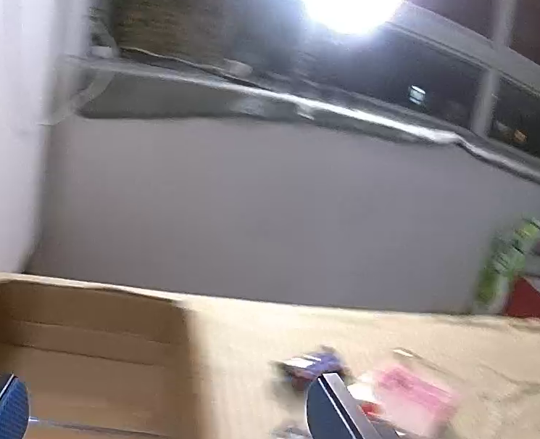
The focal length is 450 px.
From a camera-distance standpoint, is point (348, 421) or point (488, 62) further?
point (488, 62)

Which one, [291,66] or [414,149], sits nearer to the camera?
[414,149]

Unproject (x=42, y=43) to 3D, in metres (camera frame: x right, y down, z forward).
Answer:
(-0.329, -0.277, 0.579)

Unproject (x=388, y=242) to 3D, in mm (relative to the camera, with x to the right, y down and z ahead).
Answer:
(268, 47, 986)

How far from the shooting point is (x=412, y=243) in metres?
1.004

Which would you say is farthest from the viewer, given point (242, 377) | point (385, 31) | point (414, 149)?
point (385, 31)

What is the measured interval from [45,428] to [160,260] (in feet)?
2.080

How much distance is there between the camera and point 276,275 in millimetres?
947

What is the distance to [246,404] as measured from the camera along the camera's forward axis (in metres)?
0.330

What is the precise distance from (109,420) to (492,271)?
1.070 meters

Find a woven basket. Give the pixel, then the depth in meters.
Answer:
(176, 3), 1.281 meters

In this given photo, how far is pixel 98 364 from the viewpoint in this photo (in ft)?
1.033

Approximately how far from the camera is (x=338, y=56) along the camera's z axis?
1.547 metres

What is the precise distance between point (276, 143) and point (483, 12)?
4.737 feet

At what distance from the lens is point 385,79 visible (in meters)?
1.626

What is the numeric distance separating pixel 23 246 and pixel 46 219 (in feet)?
0.463

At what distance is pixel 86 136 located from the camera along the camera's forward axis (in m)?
0.743

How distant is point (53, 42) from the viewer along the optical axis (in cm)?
65.0
